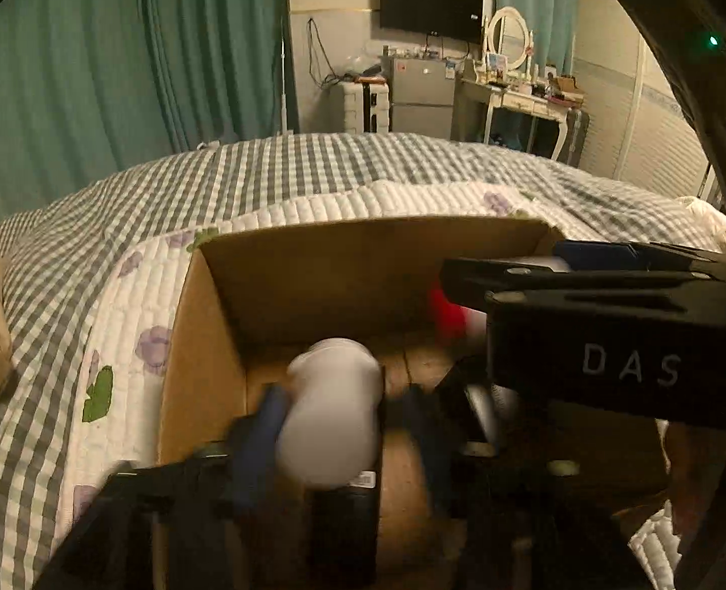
Operator: Give the pixel coordinates of a brown cardboard box.
Robot: x=334, y=265
Operator: closer to camera: the point at x=219, y=461 or the point at x=406, y=485?
Robot: the point at x=219, y=461
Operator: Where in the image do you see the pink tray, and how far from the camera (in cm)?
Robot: I don't see a pink tray.
